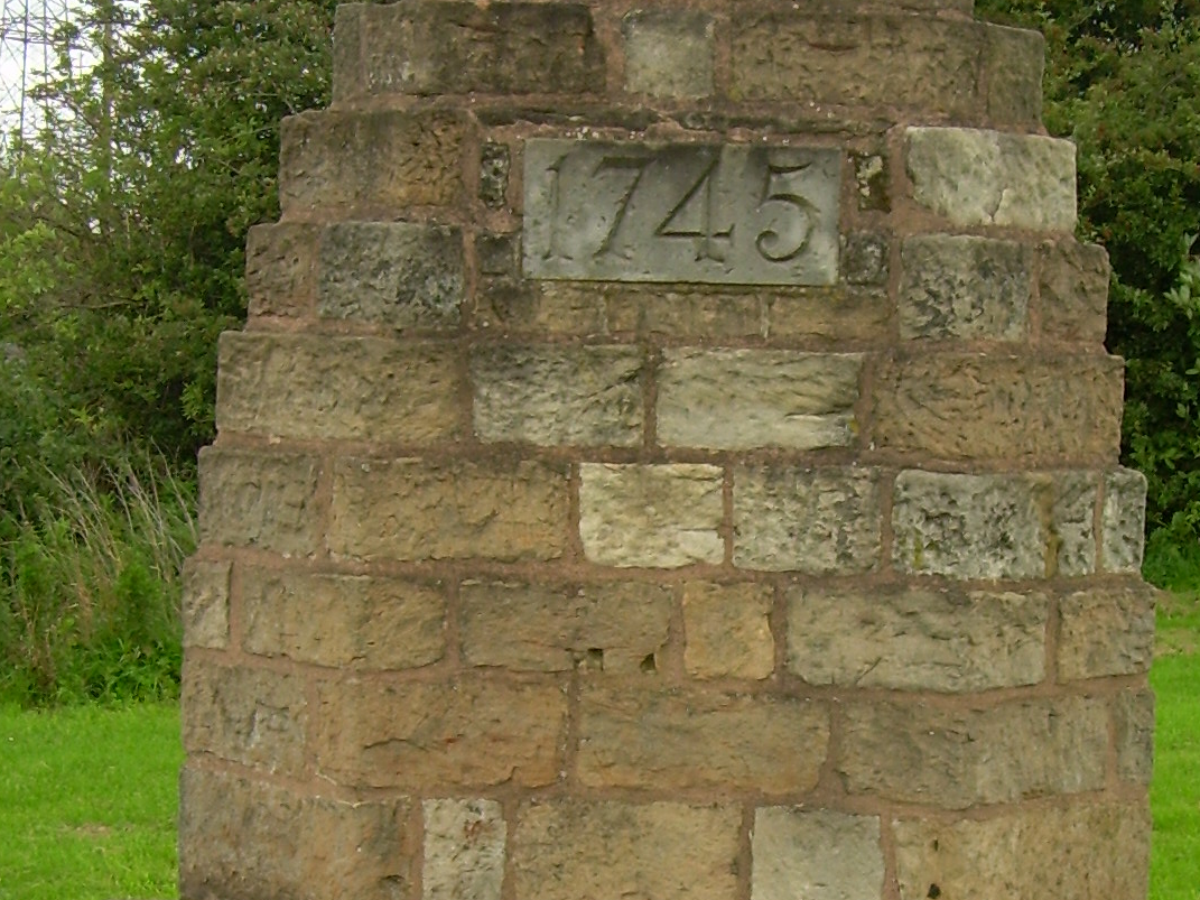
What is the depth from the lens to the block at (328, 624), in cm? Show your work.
Edge pixels: (236, 614), (445, 628)
Physical span across the line of sight ≈ 33.7 cm
Span in pixels = √((445 - 236)² + (628 - 614)²) = 209 px
Focal length ≈ 2790 px
Distance from the camera = focal length · physical span / span in pixels = 2790 · 33.7 / 209 = 449.9 cm
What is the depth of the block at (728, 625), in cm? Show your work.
Edge pixels: (741, 582), (741, 679)
Physical span across the line of sight ≈ 14.7 cm
Span in pixels = 679 - 582 = 97 px
Distance from the camera = focal length · physical span / span in pixels = 2790 · 14.7 / 97 = 422.8 cm
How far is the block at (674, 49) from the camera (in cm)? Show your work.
Edge pixels: (624, 55), (713, 55)
Physical span across the line of sight ≈ 14.1 cm
Span in pixels = 713 - 624 = 89 px
Distance from the camera = focal length · physical span / span in pixels = 2790 · 14.1 / 89 = 442.0 cm
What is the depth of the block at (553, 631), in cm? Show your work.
Edge pixels: (460, 625), (668, 627)
Physical span across the line of sight ≈ 34.1 cm
Span in pixels = √((668 - 460)² + (627 - 625)²) = 208 px
Distance from the camera = focal length · physical span / span in pixels = 2790 · 34.1 / 208 = 457.4 cm
